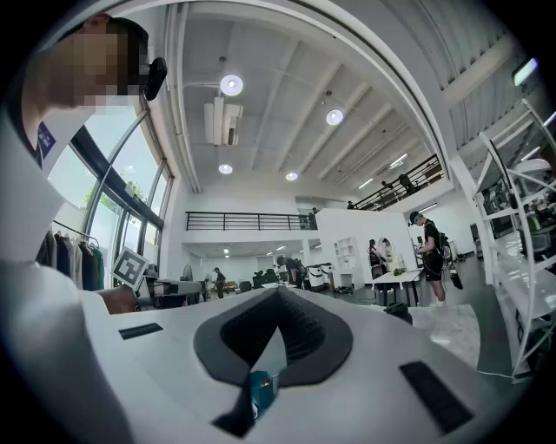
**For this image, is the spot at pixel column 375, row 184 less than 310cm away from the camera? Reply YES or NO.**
NO

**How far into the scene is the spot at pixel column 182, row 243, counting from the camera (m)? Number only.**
4.202

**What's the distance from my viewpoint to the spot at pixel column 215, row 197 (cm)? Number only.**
540.3

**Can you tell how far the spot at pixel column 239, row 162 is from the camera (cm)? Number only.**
566.3

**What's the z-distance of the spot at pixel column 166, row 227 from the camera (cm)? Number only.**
326.9

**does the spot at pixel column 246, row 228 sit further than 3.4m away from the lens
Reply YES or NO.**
YES

